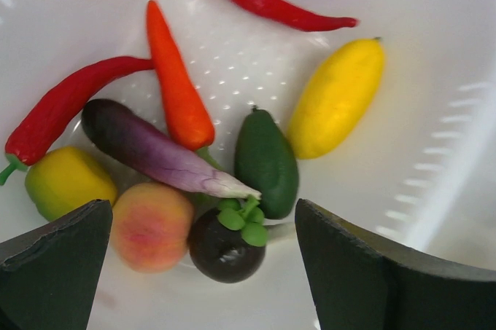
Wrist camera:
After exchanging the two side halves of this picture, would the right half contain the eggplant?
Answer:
yes
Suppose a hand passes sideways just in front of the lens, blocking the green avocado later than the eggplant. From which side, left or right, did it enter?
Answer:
left
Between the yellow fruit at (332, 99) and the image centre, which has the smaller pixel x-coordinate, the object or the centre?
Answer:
the centre
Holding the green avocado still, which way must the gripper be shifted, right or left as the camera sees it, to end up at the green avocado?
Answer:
right
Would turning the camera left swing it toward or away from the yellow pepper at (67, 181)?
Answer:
toward
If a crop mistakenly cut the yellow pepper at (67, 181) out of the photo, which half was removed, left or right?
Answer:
left
